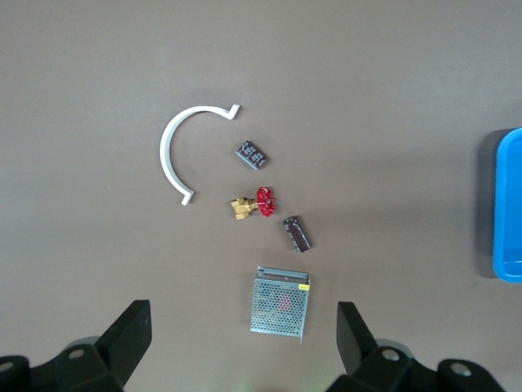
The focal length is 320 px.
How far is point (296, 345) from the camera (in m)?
0.636
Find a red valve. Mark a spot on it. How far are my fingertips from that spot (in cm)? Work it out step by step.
Where the fingertips would meet: at (243, 319), depth ~ 16.4 cm
Red valve: at (265, 199), depth ~ 54.0 cm
Ahead = object depth - fingertip depth = 54.0 - 16.4 = 37.6 cm
Right of the fingertips ~ 1.4 cm
Down from the fingertips ~ -6.2 cm
Straight-line distance = sqrt(ahead**2 + right**2 + down**2) = sqrt(37.6**2 + 1.4**2 + (-6.2)**2) = 38.1 cm
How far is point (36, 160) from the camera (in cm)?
59.5
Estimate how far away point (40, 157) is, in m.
0.594
